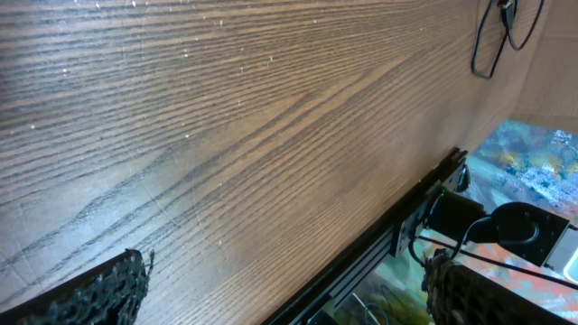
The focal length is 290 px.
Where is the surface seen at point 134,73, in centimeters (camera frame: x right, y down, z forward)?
(-6.9, -4.0, 13.0)

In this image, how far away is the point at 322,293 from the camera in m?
0.30

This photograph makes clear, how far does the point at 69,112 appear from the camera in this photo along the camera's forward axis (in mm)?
119

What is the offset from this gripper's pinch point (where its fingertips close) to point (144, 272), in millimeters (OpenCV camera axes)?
(-47, 2, 1)

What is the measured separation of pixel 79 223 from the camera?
136 millimetres

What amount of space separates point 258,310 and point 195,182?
0.16 meters

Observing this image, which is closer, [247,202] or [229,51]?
[229,51]

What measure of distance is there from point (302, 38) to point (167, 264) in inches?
6.51

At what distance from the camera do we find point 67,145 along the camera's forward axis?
0.12m

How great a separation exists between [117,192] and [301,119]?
126 millimetres

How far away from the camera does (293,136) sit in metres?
0.22

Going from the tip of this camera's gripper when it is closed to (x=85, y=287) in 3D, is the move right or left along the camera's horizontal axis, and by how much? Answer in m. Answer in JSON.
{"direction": "left", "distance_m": 0.048}

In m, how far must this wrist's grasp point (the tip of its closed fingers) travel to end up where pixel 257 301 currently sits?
0.19

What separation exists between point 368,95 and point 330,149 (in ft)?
0.20

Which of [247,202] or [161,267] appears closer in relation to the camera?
[161,267]

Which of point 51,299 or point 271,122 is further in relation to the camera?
point 271,122

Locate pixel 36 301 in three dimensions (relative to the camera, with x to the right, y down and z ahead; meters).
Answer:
(-0.054, 0.029, 0.062)

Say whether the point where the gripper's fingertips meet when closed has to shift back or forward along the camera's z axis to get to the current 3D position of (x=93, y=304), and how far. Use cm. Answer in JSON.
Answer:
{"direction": "back", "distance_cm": 2.4}

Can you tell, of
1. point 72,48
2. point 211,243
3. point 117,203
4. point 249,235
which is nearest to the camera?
point 72,48

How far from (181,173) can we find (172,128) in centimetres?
2.7

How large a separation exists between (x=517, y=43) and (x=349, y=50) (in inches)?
20.94

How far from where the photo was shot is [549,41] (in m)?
0.68

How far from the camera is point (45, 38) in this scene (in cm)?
10.6

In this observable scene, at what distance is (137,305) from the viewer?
9.2 centimetres

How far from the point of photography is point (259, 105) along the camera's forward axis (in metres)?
0.18

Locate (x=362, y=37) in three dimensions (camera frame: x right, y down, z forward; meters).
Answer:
(0.057, -0.099, 0.231)

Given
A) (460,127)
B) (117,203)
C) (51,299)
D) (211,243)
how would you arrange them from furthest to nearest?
(460,127)
(211,243)
(117,203)
(51,299)
